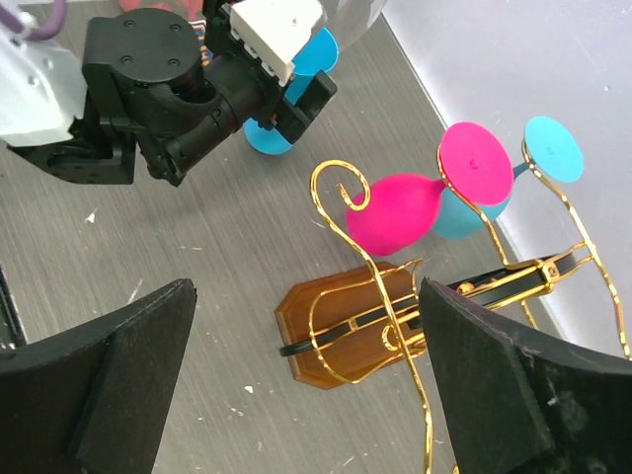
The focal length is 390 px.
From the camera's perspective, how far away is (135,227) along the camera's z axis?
0.48 meters

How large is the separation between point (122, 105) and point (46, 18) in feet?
1.35

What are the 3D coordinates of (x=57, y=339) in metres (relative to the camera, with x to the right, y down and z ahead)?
(-0.059, 0.023, 0.089)

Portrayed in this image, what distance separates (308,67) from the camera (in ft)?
1.39

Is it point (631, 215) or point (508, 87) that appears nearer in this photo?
point (631, 215)

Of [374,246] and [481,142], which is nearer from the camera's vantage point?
[481,142]

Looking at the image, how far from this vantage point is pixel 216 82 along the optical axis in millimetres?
308

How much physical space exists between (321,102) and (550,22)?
427 millimetres

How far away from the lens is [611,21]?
0.48m

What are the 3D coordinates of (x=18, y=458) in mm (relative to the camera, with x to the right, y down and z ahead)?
(-50, 37, 65)

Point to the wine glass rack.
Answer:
(341, 321)

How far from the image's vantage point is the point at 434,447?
0.52m

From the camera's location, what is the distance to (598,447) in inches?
2.40

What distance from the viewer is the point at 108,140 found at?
0.942ft

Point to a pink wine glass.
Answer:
[395,212]

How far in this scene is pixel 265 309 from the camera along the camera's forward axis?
0.50m

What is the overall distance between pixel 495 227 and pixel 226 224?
0.47 metres

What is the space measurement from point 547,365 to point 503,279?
0.730ft

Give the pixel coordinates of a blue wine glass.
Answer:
(464, 219)
